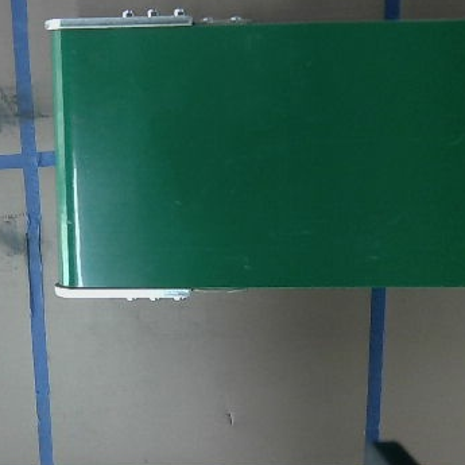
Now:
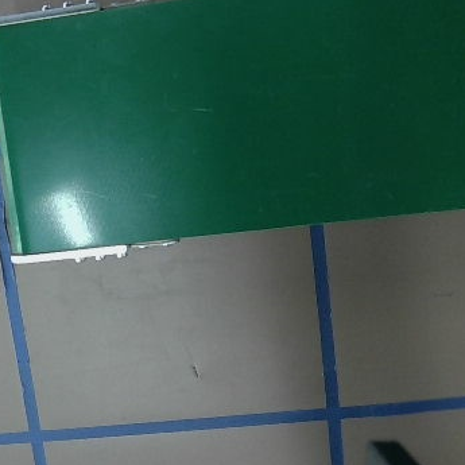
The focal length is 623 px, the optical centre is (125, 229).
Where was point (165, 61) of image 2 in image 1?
[258, 90]
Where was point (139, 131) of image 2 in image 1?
[219, 165]
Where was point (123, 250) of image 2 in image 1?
[183, 294]
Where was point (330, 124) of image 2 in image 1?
[431, 181]
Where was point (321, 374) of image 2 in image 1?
[362, 432]
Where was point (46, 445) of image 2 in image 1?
out of view
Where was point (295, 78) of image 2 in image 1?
[400, 127]
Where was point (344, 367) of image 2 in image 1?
[387, 427]
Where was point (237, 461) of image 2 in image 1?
out of view
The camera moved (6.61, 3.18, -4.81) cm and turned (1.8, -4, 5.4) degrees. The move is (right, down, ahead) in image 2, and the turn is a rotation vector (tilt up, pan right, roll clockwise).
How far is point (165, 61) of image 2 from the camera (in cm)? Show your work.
In image 1: (258, 90)
Lens distortion: small
Corrected for the turn = (258, 90) rotated by (-1.8, 4, -5.4) degrees = (290, 94)
Shift in x = 290 - 165 = 125 px
Pixels from centre = 290 - 125 = 165 px
Depth = (focal length * move right - pixels from centre * move ahead) / shift = (623 * 6.61 - 165 * (-4.81)) / 125 = (4118.03 - (-793.65)) / 125 = 4911.68 / 125 = 39.3 cm
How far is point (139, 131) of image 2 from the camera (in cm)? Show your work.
In image 1: (219, 165)
Lens distortion: small
Corrected for the turn = (219, 165) rotated by (-1.8, 4, -5.4) degrees = (258, 173)
Shift in x = 258 - 139 = 119 px
Pixels from centre = 258 - 125 = 133 px
Depth = (focal length * move right - pixels from centre * move ahead) / shift = (623 * 6.61 - 133 * (-4.81)) / 119 = (4118.03 - (-639.73)) / 119 = 4757.76 / 119 = 40.0 cm
